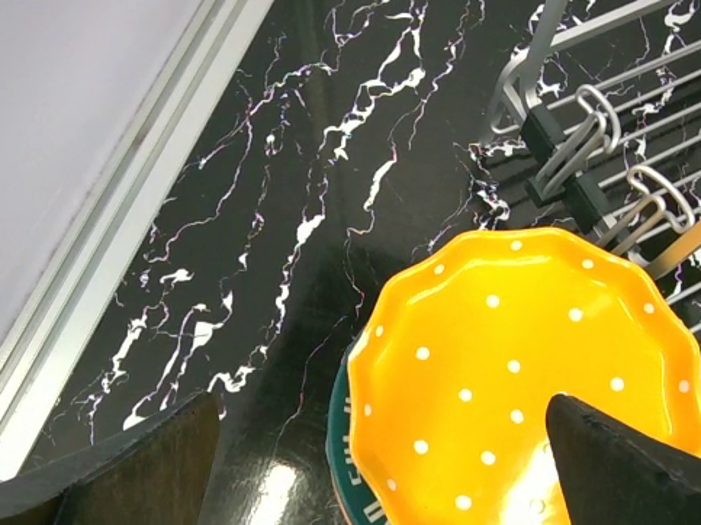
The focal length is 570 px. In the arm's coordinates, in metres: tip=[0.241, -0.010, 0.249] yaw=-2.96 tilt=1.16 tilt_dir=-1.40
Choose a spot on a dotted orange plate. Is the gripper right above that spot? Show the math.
Dotted orange plate: at (510, 319)
Going straight down, the gripper lands at: (379, 463)
Error right in the image ≈ 0.074 m
Error up in the image ≈ 0.081 m
Image right, in the arm's axes = (cos(yaw), sin(yaw)) = (cos(-2.96), sin(-2.96)) = (-0.984, -0.181)
Image up, in the arm's axes = (-sin(yaw), cos(yaw)) = (0.181, -0.984)
Move = error right * image right + error up * image up = 0.074 * (-0.984, -0.181) + 0.081 * (0.181, -0.984) = (-0.058, -0.093) m
New position = tip + move = (0.241, -0.010) + (-0.058, -0.093) = (0.183, -0.103) m
Length of the move = sqrt((-0.058)^2 + (-0.093)^2) = 0.110 m
Lined up (within 0.02 m)? 0.110 >= 0.02, so no
